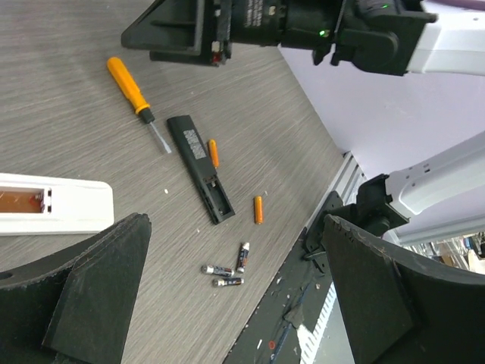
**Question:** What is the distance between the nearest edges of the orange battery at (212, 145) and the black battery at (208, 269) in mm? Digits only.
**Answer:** 134

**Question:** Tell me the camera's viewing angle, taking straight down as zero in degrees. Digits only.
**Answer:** 50

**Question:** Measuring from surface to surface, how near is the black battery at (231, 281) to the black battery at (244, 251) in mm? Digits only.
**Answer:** 9

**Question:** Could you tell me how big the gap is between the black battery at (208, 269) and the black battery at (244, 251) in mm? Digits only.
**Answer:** 14

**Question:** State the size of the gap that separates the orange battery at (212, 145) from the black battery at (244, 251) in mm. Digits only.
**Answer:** 111

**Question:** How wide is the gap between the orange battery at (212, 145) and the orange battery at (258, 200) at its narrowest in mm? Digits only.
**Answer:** 79

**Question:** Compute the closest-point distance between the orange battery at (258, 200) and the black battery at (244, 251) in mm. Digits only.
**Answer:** 43

